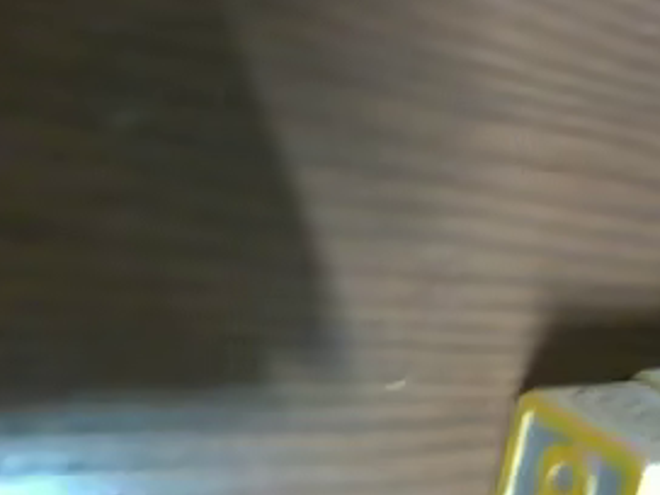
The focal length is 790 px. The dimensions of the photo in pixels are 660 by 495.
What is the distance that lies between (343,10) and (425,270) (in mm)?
40

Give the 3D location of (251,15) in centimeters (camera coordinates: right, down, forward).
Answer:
(-0.9, -2.8, 9.7)

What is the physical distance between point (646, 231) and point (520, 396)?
0.039 meters

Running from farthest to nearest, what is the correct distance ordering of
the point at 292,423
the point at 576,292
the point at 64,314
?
the point at 576,292
the point at 292,423
the point at 64,314

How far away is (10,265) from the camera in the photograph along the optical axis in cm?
9.1

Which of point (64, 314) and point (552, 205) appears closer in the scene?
point (64, 314)

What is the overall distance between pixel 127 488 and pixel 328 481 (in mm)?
32

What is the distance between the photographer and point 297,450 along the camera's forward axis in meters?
0.117

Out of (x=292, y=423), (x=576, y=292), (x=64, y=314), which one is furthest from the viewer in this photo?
(x=576, y=292)

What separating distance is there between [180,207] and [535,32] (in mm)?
60

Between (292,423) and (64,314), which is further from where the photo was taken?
(292,423)

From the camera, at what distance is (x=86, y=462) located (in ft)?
0.333

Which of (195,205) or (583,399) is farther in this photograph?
(583,399)

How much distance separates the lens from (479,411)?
0.440 ft

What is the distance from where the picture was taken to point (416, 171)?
11.5 cm

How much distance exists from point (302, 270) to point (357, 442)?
3.1cm

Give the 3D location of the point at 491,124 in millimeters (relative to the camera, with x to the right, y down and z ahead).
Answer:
(25, -18, 119)

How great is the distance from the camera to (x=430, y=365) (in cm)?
12.6

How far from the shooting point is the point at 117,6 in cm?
9.0

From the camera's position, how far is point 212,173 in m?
0.100

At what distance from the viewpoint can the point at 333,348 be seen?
4.56 inches

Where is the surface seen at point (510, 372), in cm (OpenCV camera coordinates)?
(3.2, 2.2, 13.5)

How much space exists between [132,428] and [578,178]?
8.1 centimetres
